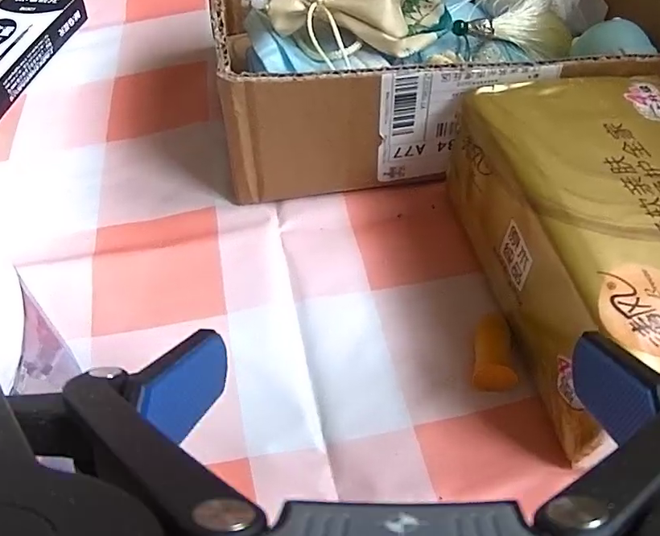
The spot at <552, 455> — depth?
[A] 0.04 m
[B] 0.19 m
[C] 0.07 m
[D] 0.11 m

[B] 0.19 m

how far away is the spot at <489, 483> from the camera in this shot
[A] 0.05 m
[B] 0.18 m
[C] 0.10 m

[B] 0.18 m

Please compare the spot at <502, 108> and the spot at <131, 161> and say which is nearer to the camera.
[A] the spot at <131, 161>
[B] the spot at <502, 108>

[B] the spot at <502, 108>

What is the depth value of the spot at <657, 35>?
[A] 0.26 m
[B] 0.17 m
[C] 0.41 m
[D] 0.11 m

[A] 0.26 m

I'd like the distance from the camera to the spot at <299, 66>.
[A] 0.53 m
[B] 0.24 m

[B] 0.24 m

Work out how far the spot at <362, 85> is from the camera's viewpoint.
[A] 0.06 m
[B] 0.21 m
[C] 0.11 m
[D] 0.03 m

[B] 0.21 m

